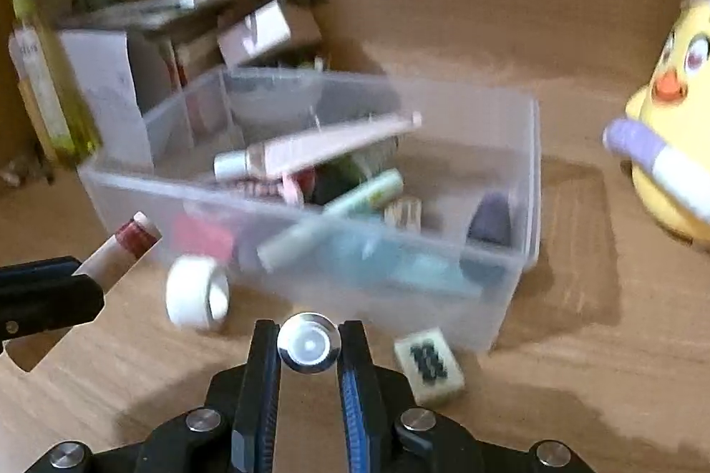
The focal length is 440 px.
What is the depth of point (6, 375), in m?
0.227
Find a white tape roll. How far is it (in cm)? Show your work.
Location: (196, 298)
Edges: (195, 329), (200, 256)
Size in the image = √((200 − 195)² + (329 − 256)²) = 73 px
True size ≈ 4.0 cm
Depth = focal length × true size / size in the image = 440 × 4.0 / 73 = 24.1 cm
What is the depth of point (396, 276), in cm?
19.7
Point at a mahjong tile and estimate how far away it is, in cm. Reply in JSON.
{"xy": [429, 364], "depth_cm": 19.2}
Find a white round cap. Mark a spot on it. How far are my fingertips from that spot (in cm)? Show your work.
Where the fingertips would meet: at (306, 348), depth ≈ 12.9 cm
White round cap: at (306, 341), depth ≈ 11.4 cm
Forward = object depth − fingertip depth = 11.4 − 12.9 = -1.5 cm
Right of the fingertips ≈ 0.0 cm
Down from the fingertips ≈ -0.6 cm
Total distance = √(forward² + right² + down²) = √((-1.5)² + 0.0² + (-0.6)²) = 1.6 cm
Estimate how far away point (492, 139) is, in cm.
28.7
